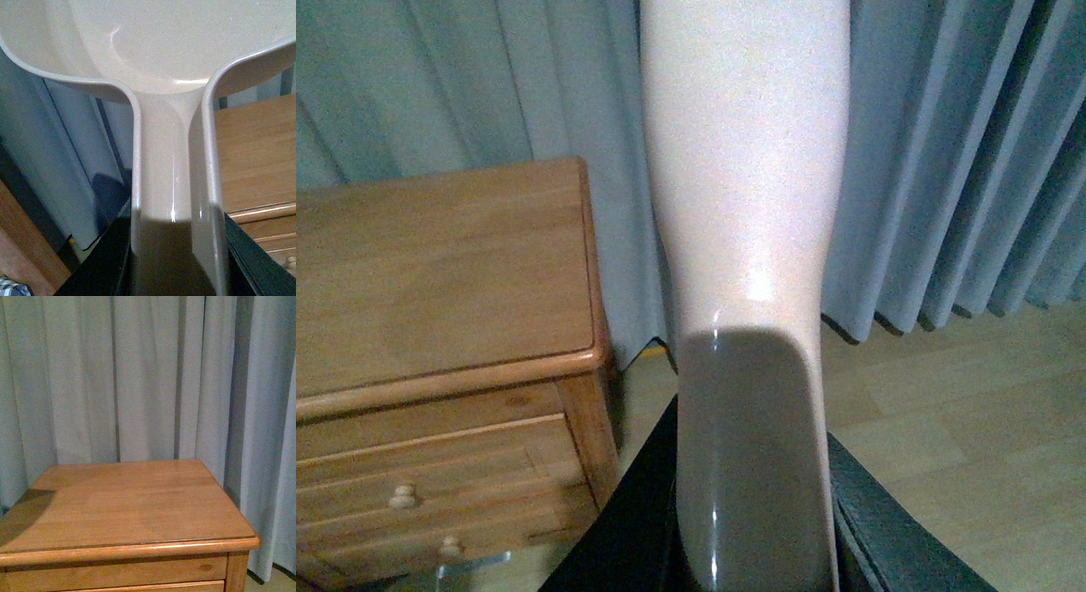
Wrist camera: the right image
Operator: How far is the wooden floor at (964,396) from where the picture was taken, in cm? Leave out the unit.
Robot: 102.5
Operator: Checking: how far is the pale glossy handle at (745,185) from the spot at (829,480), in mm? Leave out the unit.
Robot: 47
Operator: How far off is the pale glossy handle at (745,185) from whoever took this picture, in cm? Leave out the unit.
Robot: 7.9
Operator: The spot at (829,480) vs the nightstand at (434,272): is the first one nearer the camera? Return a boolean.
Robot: True
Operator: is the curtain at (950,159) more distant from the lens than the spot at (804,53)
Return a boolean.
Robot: True
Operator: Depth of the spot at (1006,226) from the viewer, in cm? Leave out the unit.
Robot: 97.9
